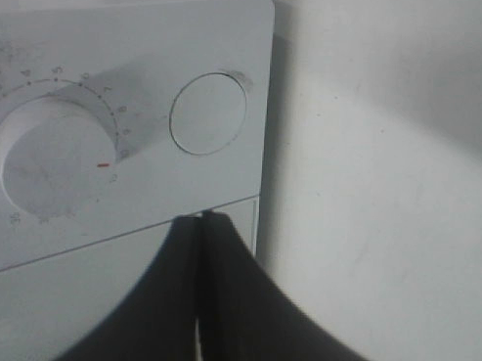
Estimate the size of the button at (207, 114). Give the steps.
Actual size ≈ 3.4 cm
Edges: (207, 73), (207, 154)
Size in pixels = 154 − 73 = 81 px
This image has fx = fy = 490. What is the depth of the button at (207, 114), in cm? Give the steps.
Depth = focal length × actual size ÷ size in pixels = 490 × 3.4 ÷ 81 = 20.6 cm
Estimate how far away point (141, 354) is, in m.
0.06
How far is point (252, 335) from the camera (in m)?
0.07
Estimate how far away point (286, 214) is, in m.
0.24
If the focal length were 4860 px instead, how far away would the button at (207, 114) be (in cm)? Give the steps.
Depth = focal length × actual size ÷ size in pixels = 4860 × 3.4 ÷ 81 = 204.0 cm
